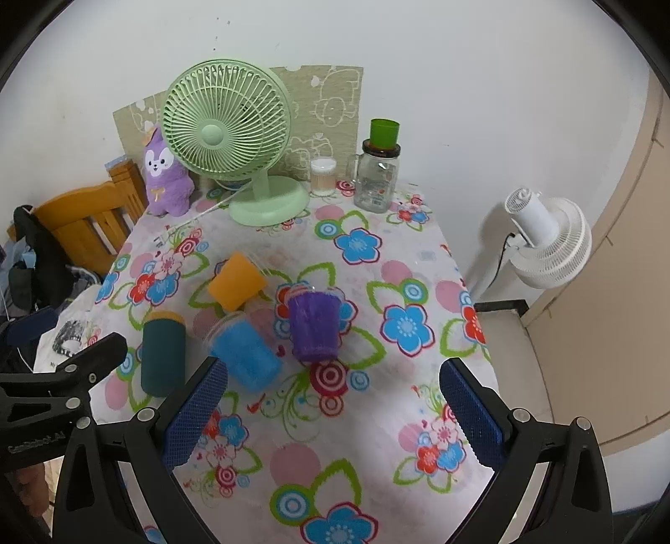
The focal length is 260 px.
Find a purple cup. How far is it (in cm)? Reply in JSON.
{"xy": [313, 310], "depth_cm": 29.8}
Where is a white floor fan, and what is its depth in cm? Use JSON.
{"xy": [552, 252], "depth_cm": 48.7}
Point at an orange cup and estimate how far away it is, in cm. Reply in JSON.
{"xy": [240, 278], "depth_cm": 33.7}
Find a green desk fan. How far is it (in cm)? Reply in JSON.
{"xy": [226, 116], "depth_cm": 27.1}
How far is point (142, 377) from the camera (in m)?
0.247
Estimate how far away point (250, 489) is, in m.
0.220
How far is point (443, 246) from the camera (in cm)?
46.7
